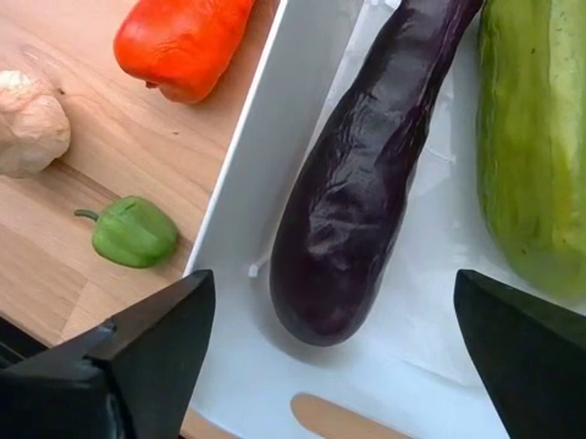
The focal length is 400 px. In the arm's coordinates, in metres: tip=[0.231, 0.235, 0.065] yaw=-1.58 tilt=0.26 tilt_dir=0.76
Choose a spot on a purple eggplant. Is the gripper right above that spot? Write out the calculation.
Purple eggplant: pixel (366, 183)
Spot straight below the gripper: (351, 261)
Error right in the image ≈ 0.005 m
Error up in the image ≈ 0.026 m
Image right, in the arm's axes = (cos(yaw), sin(yaw)) = (cos(-1.58), sin(-1.58)) = (-0.009, -1.000)
Image up, in the arm's axes = (-sin(yaw), cos(yaw)) = (1.000, -0.009)
Move = error right × image right + error up × image up = 0.005 × (-0.009, -1.000) + 0.026 × (1.000, -0.009) = (0.026, -0.005) m
New position = tip + move = (0.231, 0.235) + (0.026, -0.005) = (0.257, 0.230) m
Distance to move = √(0.026² + (-0.005)²) = 0.026 m
Lined up (within 0.02 m)? 0.026 ≥ 0.02, so no
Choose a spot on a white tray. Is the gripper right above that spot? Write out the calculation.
White tray: pixel (280, 122)
Spot straight below the gripper: (351, 261)
Error right in the image ≈ -0.024 m
Error up in the image ≈ 0.047 m
Image right, in the arm's axes = (cos(yaw), sin(yaw)) = (cos(-1.58), sin(-1.58)) = (-0.009, -1.000)
Image up, in the arm's axes = (-sin(yaw), cos(yaw)) = (1.000, -0.009)
Move = error right × image right + error up × image up = -0.024 × (-0.009, -1.000) + 0.047 × (1.000, -0.009) = (0.047, 0.024) m
New position = tip + move = (0.231, 0.235) + (0.047, 0.024) = (0.278, 0.259) m
Distance to move = √(0.047² + 0.024²) = 0.053 m
Lined up (within 0.02 m)? 0.053 ≥ 0.02, so no
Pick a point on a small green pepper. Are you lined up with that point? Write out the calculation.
Small green pepper: pixel (133, 232)
Spot straight below the gripper: (351, 261)
Error right in the image ≈ -0.094 m
Error up in the image ≈ 0.002 m
Image right, in the arm's axes = (cos(yaw), sin(yaw)) = (cos(-1.58), sin(-1.58)) = (-0.009, -1.000)
Image up, in the arm's axes = (-sin(yaw), cos(yaw)) = (1.000, -0.009)
Move = error right × image right + error up × image up = -0.094 × (-0.009, -1.000) + 0.002 × (1.000, -0.009) = (0.003, 0.094) m
New position = tip + move = (0.231, 0.235) + (0.003, 0.094) = (0.234, 0.329) m
Distance to move = √(0.003² + 0.094²) = 0.094 m
Lined up (within 0.02 m)? 0.094 ≥ 0.02, so no
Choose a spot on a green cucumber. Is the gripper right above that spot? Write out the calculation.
Green cucumber: pixel (569, 134)
Spot straight below the gripper: (351, 261)
Error right in the image ≈ 0.065 m
Error up in the image ≈ 0.043 m
Image right, in the arm's axes = (cos(yaw), sin(yaw)) = (cos(-1.58), sin(-1.58)) = (-0.009, -1.000)
Image up, in the arm's axes = (-sin(yaw), cos(yaw)) = (1.000, -0.009)
Move = error right × image right + error up × image up = 0.065 × (-0.009, -1.000) + 0.043 × (1.000, -0.009) = (0.042, -0.065) m
New position = tip + move = (0.231, 0.235) + (0.042, -0.065) = (0.273, 0.170) m
Distance to move = √(0.042² + (-0.065)²) = 0.077 m
Lined up (within 0.02 m)? 0.077 ≥ 0.02, so no
